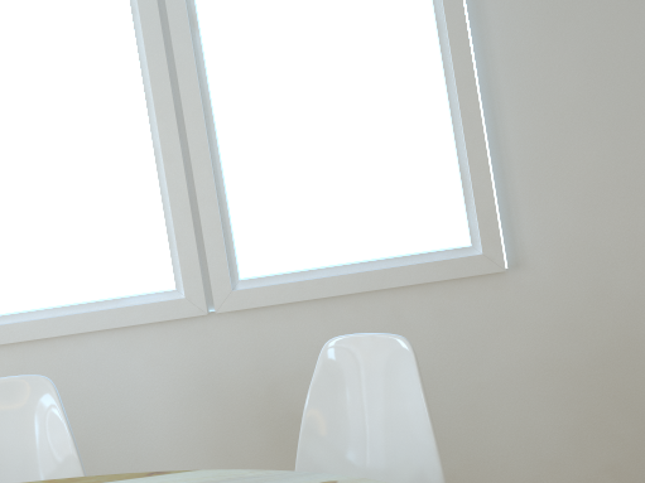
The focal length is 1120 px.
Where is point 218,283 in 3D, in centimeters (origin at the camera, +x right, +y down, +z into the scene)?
(-33, 13, 359)

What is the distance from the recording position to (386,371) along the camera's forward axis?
285 centimetres

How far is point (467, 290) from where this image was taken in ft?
11.9

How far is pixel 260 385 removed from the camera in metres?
3.67

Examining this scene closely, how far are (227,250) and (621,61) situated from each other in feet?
4.50

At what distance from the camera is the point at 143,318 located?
11.8 ft

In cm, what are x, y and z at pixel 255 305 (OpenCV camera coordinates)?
(-22, 20, 360)

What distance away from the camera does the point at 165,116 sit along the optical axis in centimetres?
354

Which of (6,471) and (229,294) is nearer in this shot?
(6,471)

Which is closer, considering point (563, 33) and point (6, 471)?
point (6, 471)

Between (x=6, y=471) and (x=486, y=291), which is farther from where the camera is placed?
(x=486, y=291)

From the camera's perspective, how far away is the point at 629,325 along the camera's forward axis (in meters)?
3.65

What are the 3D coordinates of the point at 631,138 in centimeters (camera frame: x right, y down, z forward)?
(96, -33, 359)

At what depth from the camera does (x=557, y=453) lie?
12.1 ft

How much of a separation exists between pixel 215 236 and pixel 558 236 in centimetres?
108

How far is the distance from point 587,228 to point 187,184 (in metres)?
1.27

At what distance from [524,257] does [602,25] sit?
77cm

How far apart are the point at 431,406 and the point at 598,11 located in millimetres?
1357

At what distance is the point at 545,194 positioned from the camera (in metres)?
3.61

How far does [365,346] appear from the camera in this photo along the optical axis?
288 cm

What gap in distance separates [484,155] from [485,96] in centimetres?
19
